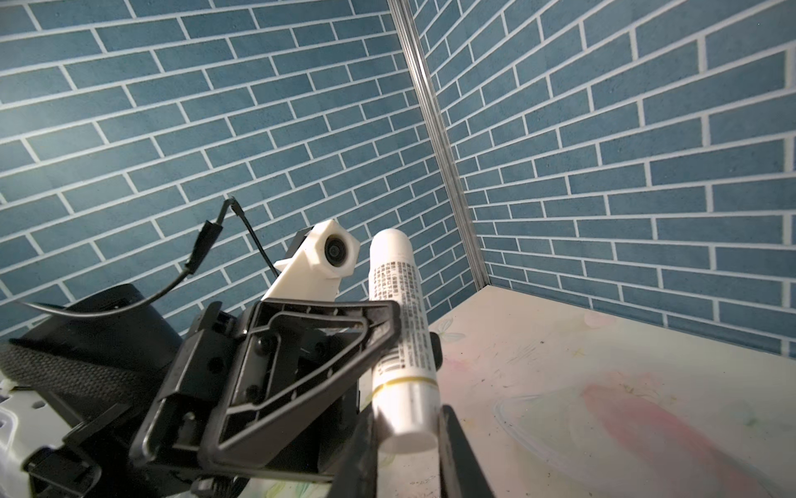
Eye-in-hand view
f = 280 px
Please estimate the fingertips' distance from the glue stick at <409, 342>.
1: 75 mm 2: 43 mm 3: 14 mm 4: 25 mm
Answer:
4
